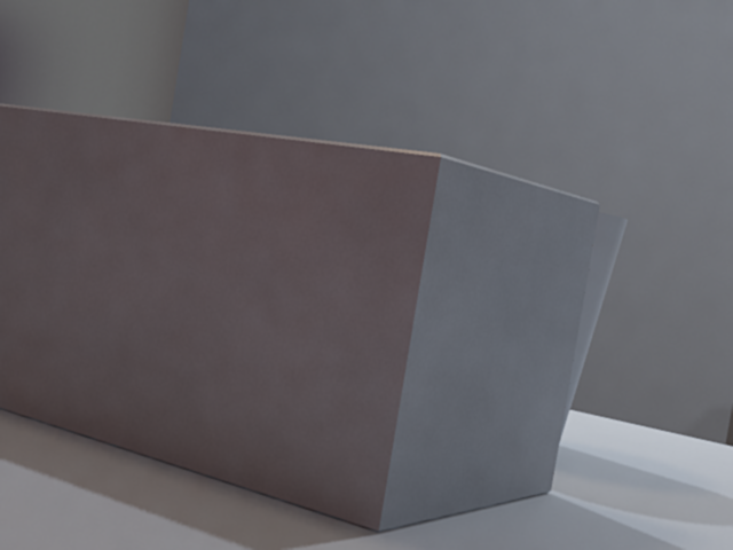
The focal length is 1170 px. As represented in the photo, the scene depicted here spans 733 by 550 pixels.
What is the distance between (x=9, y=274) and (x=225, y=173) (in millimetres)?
83

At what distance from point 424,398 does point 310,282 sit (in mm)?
39

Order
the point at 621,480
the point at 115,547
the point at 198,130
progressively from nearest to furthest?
1. the point at 115,547
2. the point at 198,130
3. the point at 621,480

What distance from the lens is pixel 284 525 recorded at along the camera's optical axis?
0.858 feet

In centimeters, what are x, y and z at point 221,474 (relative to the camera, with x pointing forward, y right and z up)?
(29.3, -3.6, -5.0)

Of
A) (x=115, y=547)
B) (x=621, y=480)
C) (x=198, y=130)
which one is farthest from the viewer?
(x=621, y=480)

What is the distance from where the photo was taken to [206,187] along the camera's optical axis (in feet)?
0.99

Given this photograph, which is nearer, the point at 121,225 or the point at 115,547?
the point at 115,547

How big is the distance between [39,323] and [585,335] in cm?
19.3

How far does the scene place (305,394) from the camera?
0.28 m

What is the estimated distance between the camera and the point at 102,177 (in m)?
0.32

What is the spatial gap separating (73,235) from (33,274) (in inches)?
0.74

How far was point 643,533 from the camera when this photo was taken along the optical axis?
12.40 inches

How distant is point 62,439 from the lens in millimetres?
313

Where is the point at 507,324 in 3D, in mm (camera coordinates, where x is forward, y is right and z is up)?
(307, 37, -13)

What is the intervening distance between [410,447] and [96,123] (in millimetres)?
128

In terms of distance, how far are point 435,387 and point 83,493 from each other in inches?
3.32

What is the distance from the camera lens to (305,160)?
28.5 cm

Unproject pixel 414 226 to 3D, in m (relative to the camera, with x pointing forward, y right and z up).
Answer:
(0.267, 0.011, 0.011)

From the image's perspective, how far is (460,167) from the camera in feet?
0.90

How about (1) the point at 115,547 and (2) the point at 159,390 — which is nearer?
(1) the point at 115,547

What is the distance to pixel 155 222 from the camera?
31.0 cm
